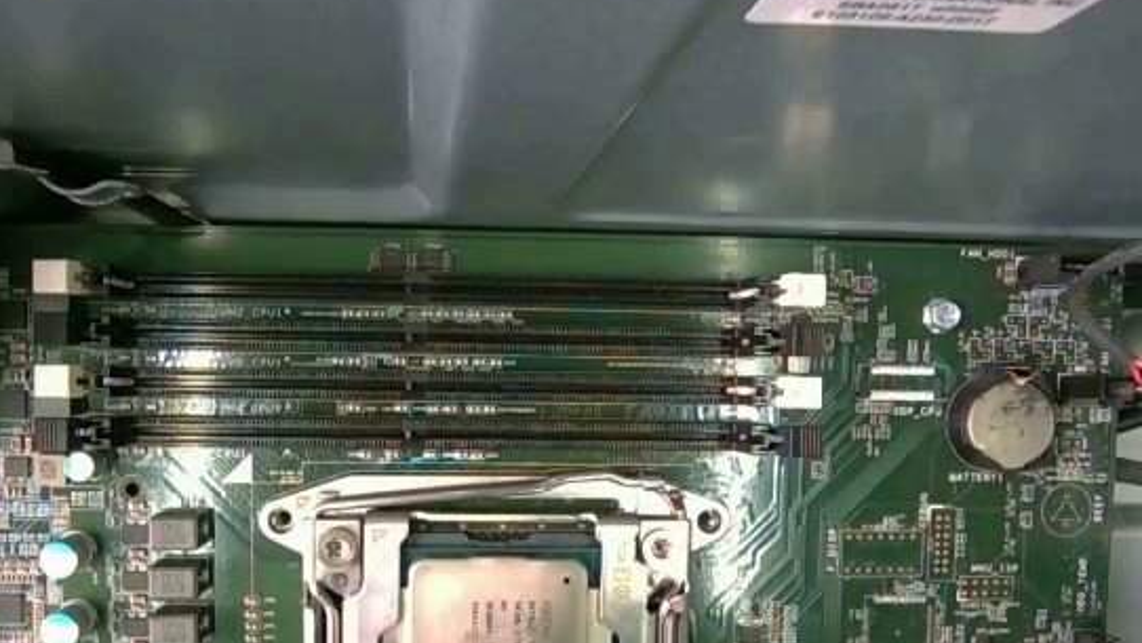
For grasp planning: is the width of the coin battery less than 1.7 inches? yes
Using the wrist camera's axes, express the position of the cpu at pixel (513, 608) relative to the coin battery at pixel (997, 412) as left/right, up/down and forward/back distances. left: 4.3 inches; down: 1.7 inches; back: 0.2 inches
